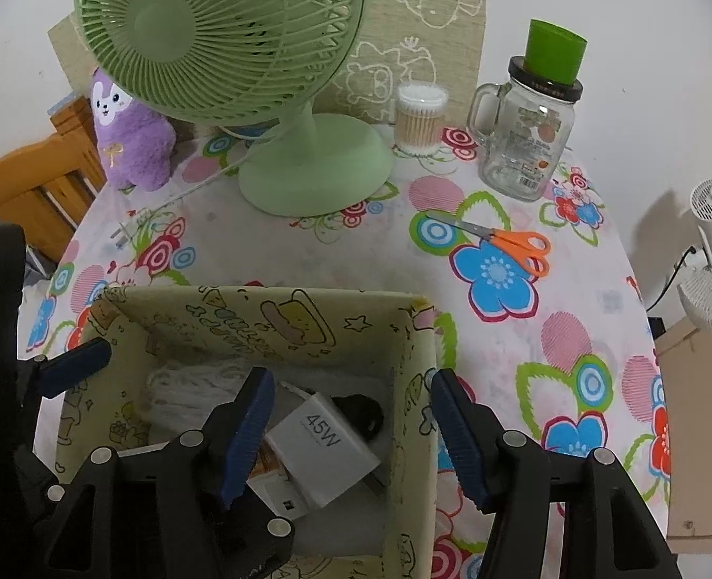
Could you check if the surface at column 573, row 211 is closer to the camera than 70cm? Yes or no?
Yes

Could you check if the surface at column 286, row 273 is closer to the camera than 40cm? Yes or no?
Yes

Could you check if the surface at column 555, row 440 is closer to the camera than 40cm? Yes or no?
Yes

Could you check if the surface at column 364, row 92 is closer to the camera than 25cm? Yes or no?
No

